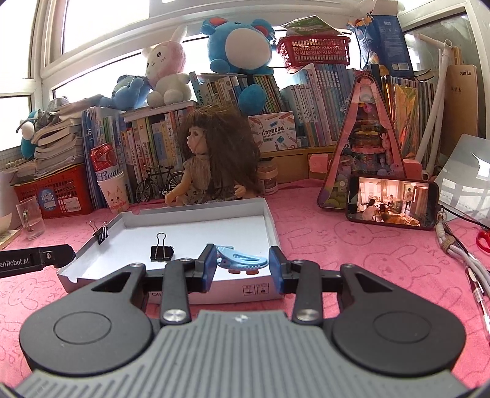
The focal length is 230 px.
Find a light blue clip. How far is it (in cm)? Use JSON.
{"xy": [233, 260], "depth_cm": 14.8}
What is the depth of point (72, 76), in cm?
65.5
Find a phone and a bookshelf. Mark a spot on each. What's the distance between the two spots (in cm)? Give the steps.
Phone: pixel (393, 202), depth ~ 32.1 cm
Bookshelf: pixel (291, 162), depth ~ 57.3 cm
Gap across the image ~ 15.9 cm
Depth gap = 57.3 - 32.1 = 25.2 cm
Distance = sqrt(gap across the image**2 + depth gap**2) = sqrt(15.9**2 + 25.2**2) = 29.8 cm
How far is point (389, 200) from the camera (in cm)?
32.6
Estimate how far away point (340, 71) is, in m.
0.54
